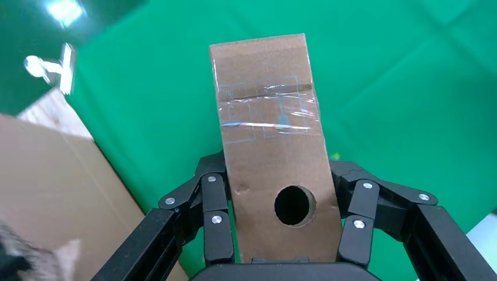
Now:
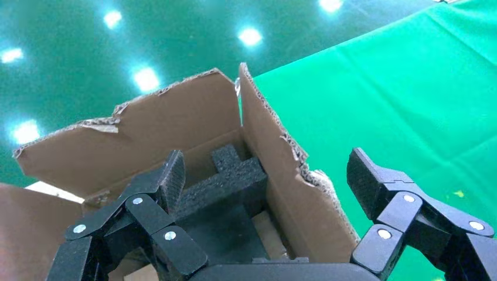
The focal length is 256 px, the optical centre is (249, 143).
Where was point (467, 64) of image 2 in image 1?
out of view
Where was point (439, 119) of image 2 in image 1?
[322, 67]
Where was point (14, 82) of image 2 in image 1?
out of view
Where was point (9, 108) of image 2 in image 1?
out of view
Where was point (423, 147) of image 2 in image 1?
hidden
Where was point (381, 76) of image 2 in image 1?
[254, 15]
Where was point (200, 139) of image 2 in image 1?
out of view
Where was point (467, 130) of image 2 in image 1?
[353, 76]
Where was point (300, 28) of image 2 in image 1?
out of view
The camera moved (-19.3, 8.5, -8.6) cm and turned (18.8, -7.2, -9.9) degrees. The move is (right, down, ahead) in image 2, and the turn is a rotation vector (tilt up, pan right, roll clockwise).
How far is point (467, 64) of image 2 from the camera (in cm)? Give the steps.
In image 1: out of view, so can't triangulate
Depth: about 54.4 cm
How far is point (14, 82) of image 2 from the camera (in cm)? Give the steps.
In image 1: out of view, so can't triangulate
Depth: about 54.2 cm
